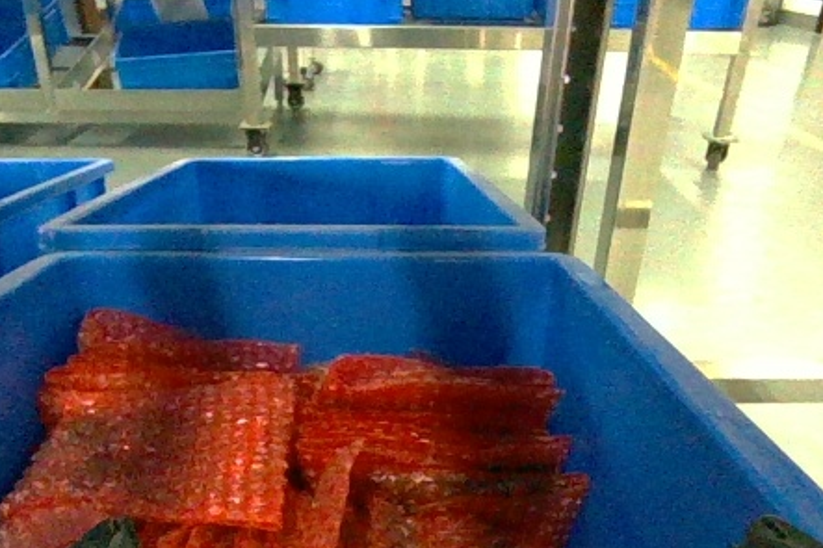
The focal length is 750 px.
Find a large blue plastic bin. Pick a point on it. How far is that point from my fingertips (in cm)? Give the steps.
Where the fingertips would meet: pixel (431, 539), depth ≈ 10.1 cm
Large blue plastic bin: pixel (428, 205), depth ≈ 94.1 cm
Ahead = object depth - fingertip depth = 94.1 - 10.1 = 84.0 cm
Right of the fingertips ≈ 7.1 cm
Down from the fingertips ≈ -23.1 cm
Distance = √(ahead² + right² + down²) = √(84.0² + 7.1² + (-23.1)²) = 87.4 cm
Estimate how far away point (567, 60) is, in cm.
70.8
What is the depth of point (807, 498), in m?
0.219
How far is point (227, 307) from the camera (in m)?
0.493
